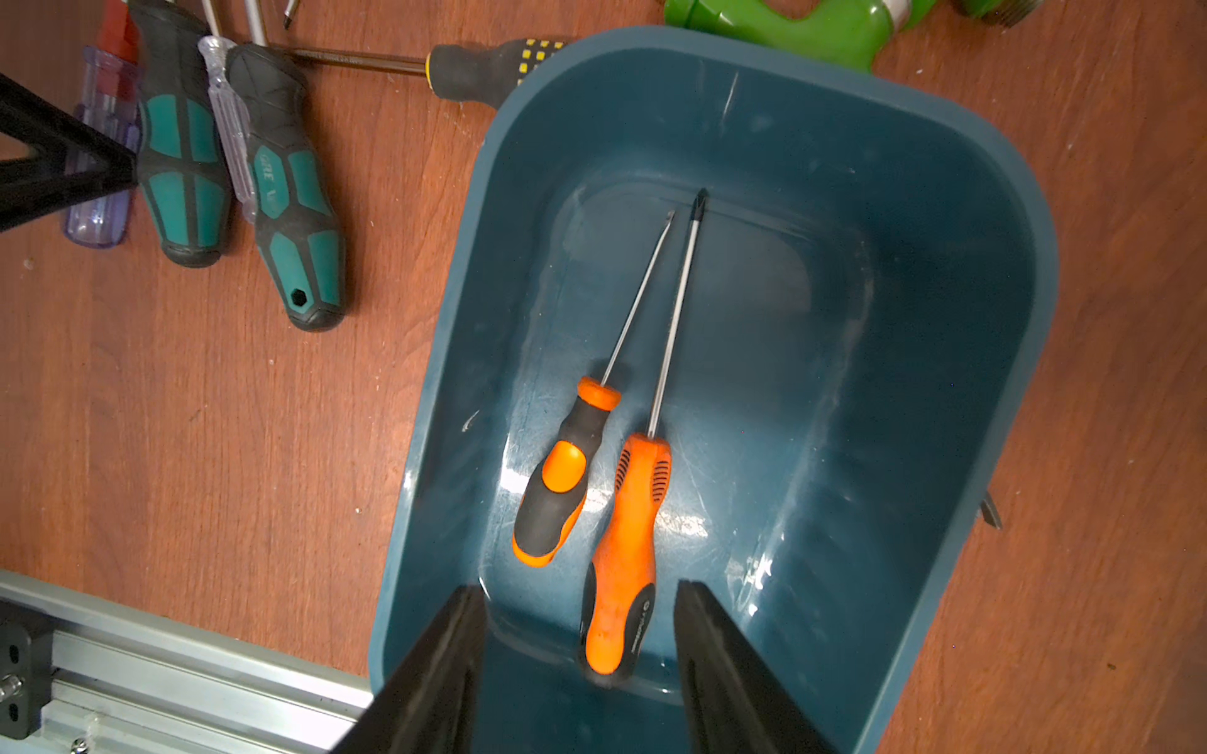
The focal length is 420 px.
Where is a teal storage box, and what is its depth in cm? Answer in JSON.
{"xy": [869, 305], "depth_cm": 17.1}
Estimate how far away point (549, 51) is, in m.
0.16
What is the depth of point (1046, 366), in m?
0.17
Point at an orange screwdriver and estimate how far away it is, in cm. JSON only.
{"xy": [622, 572], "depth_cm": 17.2}
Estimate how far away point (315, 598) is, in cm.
22.2
